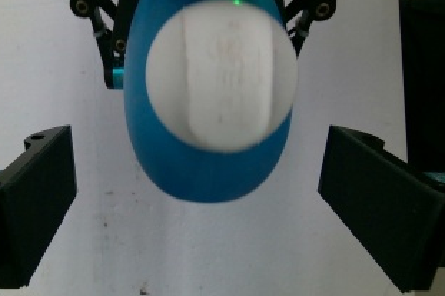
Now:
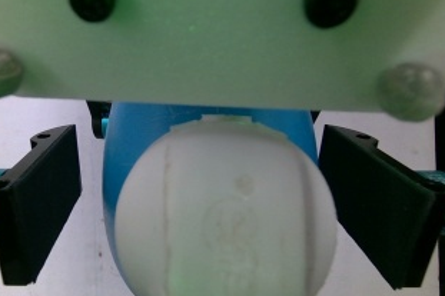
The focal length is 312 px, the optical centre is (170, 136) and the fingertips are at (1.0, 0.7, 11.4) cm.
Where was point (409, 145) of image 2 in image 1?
[381, 114]
